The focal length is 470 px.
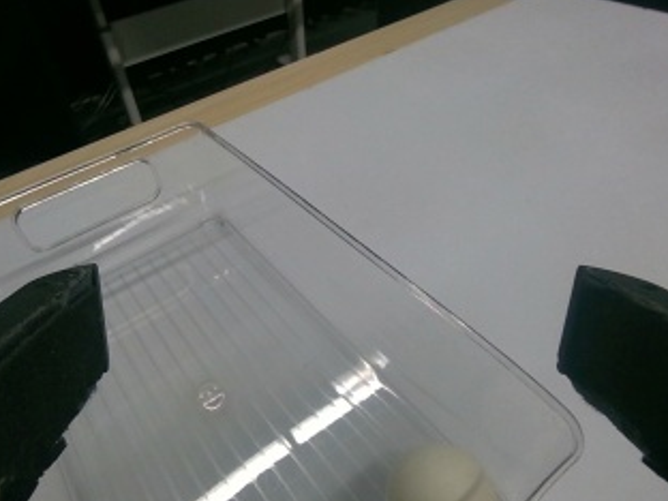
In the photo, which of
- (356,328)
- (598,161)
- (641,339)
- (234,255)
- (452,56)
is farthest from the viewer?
(452,56)

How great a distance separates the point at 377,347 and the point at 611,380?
179 millimetres

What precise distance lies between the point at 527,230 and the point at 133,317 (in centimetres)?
26.0

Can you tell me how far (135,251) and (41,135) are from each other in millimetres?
1275

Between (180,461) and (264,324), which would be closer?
(180,461)

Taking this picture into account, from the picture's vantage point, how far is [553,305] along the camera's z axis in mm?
279

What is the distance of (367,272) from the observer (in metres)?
0.295

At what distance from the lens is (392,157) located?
1.253ft

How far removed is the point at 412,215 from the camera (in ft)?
1.091

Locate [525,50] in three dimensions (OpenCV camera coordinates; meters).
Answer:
(0.202, -0.213, 0.512)

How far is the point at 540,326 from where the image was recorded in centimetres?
26.8

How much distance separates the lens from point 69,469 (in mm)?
209

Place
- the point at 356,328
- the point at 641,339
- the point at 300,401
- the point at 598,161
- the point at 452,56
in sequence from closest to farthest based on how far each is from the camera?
1. the point at 641,339
2. the point at 300,401
3. the point at 356,328
4. the point at 598,161
5. the point at 452,56

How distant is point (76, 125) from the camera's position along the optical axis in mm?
1313

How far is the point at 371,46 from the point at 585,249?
1.230ft

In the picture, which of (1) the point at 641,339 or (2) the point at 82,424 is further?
(2) the point at 82,424

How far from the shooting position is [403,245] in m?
0.313

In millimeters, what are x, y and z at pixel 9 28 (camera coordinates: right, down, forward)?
(-829, -569, 1101)

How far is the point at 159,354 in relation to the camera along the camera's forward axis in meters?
0.252

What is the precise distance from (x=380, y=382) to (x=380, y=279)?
70mm

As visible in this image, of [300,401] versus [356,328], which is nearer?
[300,401]

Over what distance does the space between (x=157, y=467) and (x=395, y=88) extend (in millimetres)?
389

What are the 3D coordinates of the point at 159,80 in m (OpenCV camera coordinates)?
(-0.759, -0.742, 1.946)
